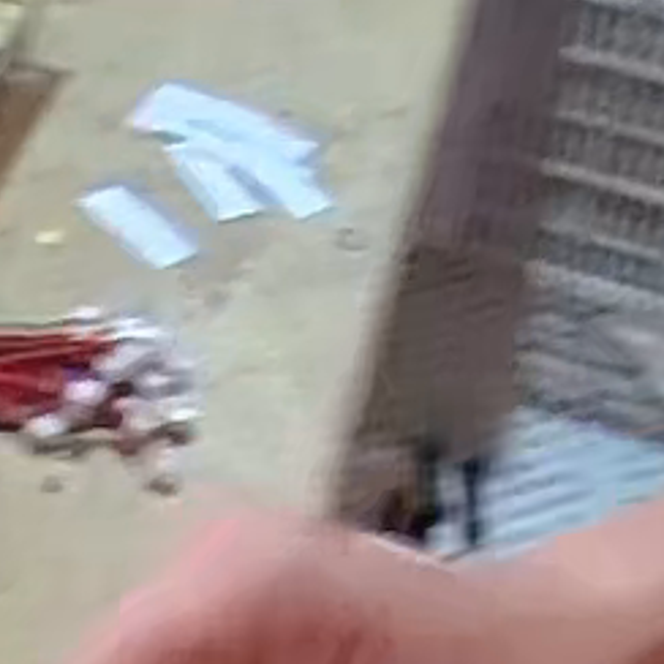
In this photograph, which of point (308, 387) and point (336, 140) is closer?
point (308, 387)

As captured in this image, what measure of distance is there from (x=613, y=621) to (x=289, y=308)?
229 mm

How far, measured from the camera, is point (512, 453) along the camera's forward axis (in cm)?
105.6

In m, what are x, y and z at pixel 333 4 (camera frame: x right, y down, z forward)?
(0.001, -0.143, 0.679)

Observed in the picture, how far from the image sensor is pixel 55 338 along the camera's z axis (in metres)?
0.490

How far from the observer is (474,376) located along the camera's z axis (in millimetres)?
1173

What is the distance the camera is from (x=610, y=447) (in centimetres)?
107.4

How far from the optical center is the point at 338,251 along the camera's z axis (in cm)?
55.1

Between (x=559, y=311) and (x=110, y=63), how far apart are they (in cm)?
62.3

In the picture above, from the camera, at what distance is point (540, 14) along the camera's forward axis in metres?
1.096

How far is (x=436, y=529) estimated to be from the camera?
1.001 m

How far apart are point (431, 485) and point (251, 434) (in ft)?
1.796

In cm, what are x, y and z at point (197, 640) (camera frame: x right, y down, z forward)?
(-2.4, 5.5, 28.0)

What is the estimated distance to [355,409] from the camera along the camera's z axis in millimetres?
495

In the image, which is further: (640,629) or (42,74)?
(42,74)

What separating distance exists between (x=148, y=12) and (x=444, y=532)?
45.4 cm

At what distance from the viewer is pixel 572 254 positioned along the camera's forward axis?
3.876 feet

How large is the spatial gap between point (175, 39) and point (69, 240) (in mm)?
147

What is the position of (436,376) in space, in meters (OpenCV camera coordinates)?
(0.076, 0.033, 1.161)

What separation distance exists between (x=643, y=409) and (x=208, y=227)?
627 millimetres

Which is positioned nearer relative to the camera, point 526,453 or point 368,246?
point 368,246

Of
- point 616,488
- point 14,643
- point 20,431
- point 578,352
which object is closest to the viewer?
point 14,643

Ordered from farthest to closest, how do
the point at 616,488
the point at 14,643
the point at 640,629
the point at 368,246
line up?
the point at 616,488 → the point at 368,246 → the point at 14,643 → the point at 640,629
